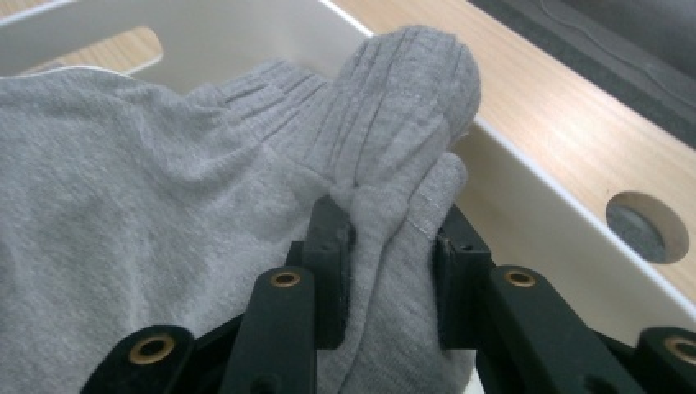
[request] i need the depth for the wooden table @ (x=649, y=225)
Reply in plain English.
[reply] From the viewpoint of this photo, the wooden table @ (x=649, y=225) is 23.8 cm away.
[request] Tell me if pixel (x=450, y=376) is nearer to the camera than 10 cm.
[reply] yes
[request] Pixel (x=51, y=317) — depth? Reply in plain English.
[reply] From where the picture was taken, pixel (x=51, y=317) is about 9.2 cm away.
[request] What depth does the camera see pixel (x=100, y=202) at? Reply in plain English.
[reply] The distance from the camera to pixel (x=100, y=202) comes out to 10.9 cm.
[request] Find the depth of pixel (x=363, y=378). Reply in plain English.
[reply] Pixel (x=363, y=378) sits 7.5 cm from the camera.
[request] How far does pixel (x=475, y=192) lie from the point of view of this shot? Reply in plain English.
[reply] The distance from the camera to pixel (x=475, y=192) comes out to 15.2 cm.
